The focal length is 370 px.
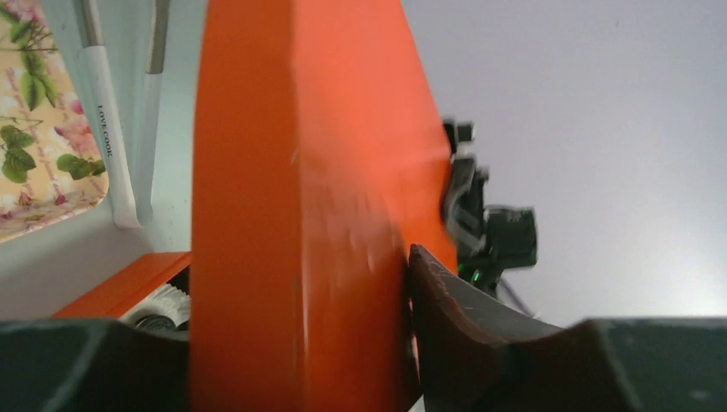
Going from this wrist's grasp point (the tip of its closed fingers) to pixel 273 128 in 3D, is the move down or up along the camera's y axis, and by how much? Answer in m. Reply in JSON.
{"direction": "up", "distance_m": 0.032}

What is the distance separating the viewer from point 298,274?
62 mm

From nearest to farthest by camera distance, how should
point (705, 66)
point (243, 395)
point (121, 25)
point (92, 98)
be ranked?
point (243, 395), point (92, 98), point (121, 25), point (705, 66)

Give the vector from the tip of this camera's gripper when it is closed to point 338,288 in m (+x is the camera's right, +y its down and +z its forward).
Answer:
(-0.004, -0.001, -0.074)

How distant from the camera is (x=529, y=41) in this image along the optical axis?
2.281ft

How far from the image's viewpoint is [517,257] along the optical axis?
42.9cm

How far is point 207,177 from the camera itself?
2.56 inches

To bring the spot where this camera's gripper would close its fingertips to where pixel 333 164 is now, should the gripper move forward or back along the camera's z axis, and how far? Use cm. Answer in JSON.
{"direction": "back", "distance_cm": 6.8}

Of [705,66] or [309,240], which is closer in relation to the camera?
[309,240]

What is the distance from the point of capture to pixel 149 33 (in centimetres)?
35.1

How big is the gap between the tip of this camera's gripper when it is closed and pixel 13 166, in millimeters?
248

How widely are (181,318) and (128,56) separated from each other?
0.244 meters

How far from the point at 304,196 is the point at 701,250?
918mm

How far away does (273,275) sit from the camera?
0.061m

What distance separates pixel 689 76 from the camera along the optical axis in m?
0.643

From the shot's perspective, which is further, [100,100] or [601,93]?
[601,93]

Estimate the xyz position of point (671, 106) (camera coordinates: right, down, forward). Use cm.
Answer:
(55.4, -18.2, 66.0)

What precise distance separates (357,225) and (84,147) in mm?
283

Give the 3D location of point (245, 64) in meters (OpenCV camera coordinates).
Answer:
(-0.023, -0.027, 0.069)

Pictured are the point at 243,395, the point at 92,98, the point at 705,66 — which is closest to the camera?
the point at 243,395

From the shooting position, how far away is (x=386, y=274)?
10.9cm

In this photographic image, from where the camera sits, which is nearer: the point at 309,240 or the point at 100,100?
the point at 309,240

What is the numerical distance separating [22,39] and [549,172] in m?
0.781

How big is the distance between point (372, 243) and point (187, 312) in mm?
316

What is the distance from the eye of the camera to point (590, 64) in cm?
67.8

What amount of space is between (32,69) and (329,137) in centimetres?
29.2

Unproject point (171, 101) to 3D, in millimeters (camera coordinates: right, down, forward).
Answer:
(-197, -108, 373)
